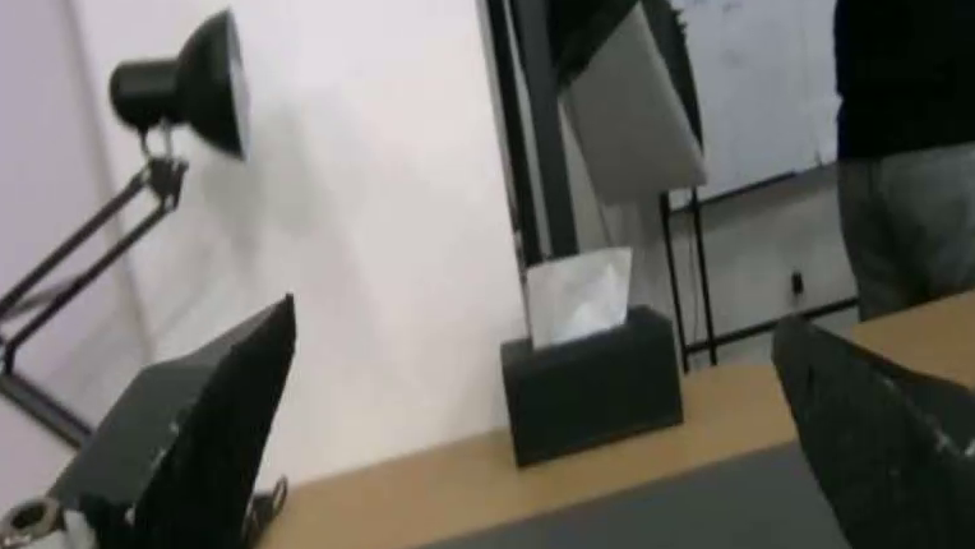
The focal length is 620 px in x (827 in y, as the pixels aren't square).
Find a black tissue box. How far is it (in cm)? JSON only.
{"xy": [606, 387], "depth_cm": 70.7}
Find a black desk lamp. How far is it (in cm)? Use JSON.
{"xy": [198, 90], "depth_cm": 64.4}
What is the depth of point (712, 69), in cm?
275.7
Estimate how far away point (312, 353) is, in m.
0.866
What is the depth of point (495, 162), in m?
0.841
